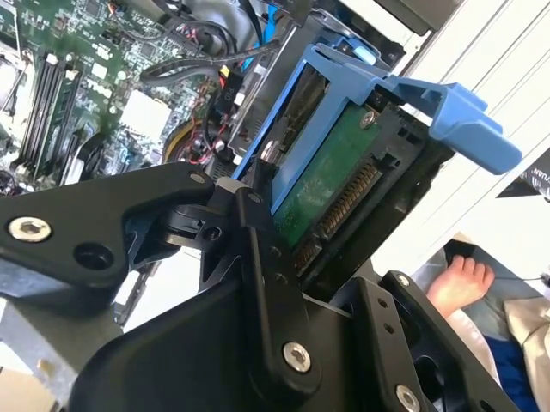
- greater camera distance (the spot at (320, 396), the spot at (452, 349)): The spot at (452, 349).
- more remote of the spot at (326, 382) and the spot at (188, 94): The spot at (188, 94).
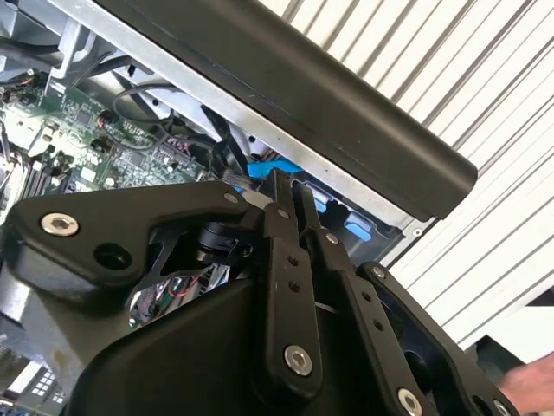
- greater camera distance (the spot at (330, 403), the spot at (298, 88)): The spot at (298, 88).
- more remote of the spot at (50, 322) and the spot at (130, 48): The spot at (130, 48).
